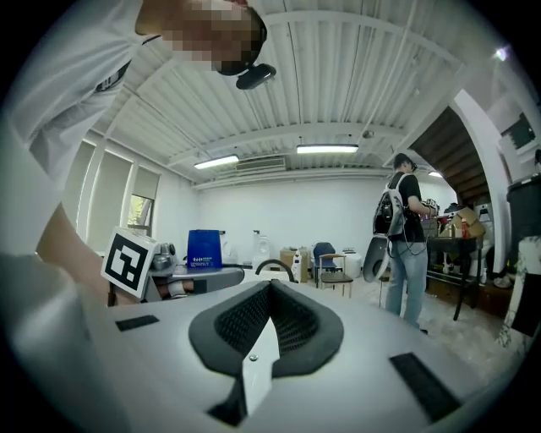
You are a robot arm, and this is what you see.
Give the 3D distance separating the spot at x=242, y=260 and the spot at x=319, y=184.
=> Approx. 309 cm
Tell which is farther away: the spot at x=274, y=160 or the spot at x=270, y=240.
=> The spot at x=270, y=240
Quick one: depth of the spot at x=226, y=211?
=> Approx. 388 cm
In this photo, does the spot at x=175, y=151 lie less than 100 cm from the point the shot was taken from? Reply YES or NO.
=> NO
